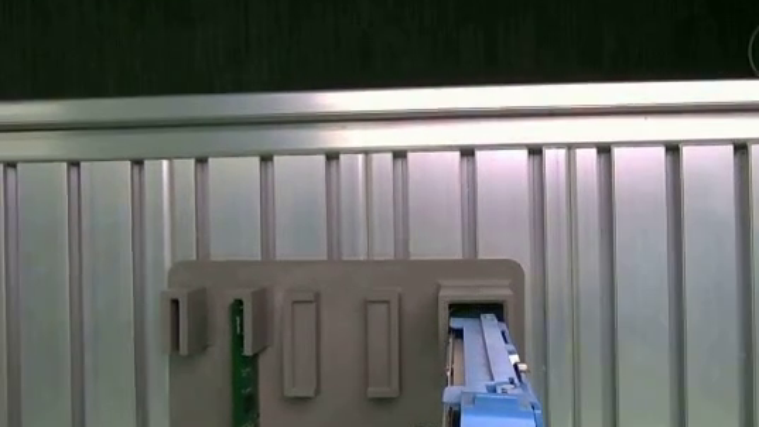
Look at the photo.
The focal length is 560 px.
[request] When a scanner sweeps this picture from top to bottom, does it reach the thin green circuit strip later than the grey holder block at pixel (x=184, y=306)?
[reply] yes
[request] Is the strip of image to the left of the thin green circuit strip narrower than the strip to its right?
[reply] yes
